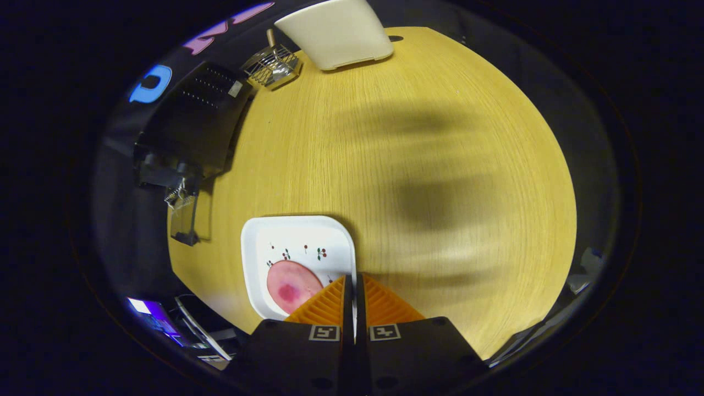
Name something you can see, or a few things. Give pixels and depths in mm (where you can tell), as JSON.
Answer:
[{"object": "lit screen", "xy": [151, 313]}, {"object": "black toaster oven", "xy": [190, 126]}, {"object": "white square plate", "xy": [300, 242], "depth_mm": 176}, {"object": "wooden handle", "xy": [270, 37]}, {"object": "wire rack", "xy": [177, 193]}, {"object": "wooden table", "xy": [418, 165], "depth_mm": 149}]

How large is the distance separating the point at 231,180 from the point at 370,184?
0.774ft

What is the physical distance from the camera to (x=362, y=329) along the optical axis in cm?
6.9

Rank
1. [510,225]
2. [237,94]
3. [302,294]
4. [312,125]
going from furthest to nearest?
[237,94] > [312,125] > [302,294] > [510,225]

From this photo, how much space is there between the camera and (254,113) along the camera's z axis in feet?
0.831

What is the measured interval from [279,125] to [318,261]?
0.215 meters

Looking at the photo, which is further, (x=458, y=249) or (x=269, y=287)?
(x=269, y=287)

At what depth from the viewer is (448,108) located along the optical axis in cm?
14.3

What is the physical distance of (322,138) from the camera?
0.616ft

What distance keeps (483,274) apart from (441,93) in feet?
0.697

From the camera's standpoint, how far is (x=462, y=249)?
12.8 centimetres

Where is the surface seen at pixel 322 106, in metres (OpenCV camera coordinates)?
(-0.044, -0.145, 0.195)

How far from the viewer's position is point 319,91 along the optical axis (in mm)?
202

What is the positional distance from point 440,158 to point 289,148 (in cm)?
17.3

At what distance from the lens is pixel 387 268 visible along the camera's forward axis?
5.93 inches

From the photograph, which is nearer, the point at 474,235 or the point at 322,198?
the point at 474,235

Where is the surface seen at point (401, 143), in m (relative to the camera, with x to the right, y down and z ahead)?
(0.042, -0.066, 0.156)

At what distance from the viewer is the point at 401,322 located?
7.4 cm
